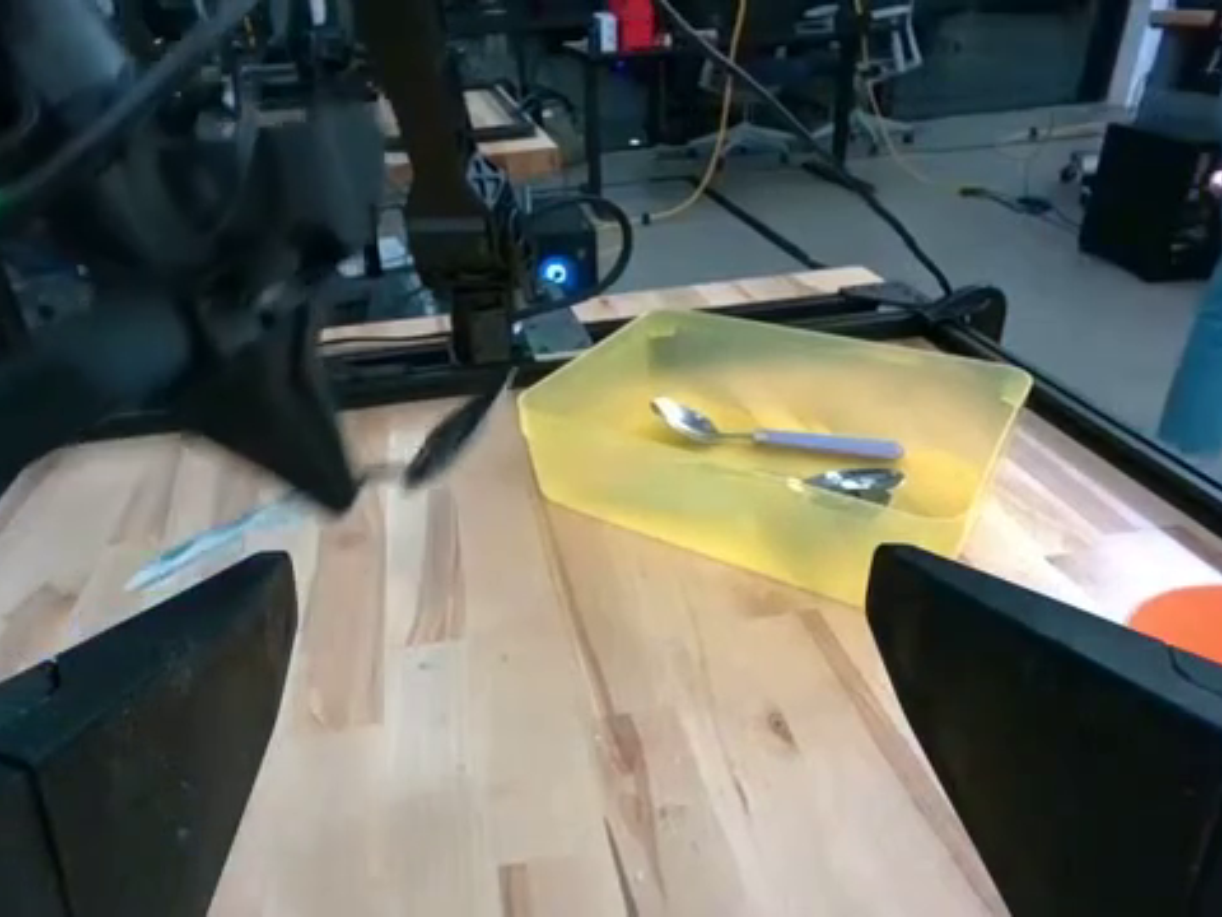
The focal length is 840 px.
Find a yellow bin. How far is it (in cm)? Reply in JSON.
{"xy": [721, 497], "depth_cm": 43.4}
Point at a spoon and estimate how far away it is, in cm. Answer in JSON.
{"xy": [688, 421], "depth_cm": 56.9}
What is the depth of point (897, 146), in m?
4.896
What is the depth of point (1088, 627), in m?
0.079
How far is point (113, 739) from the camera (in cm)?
6.7
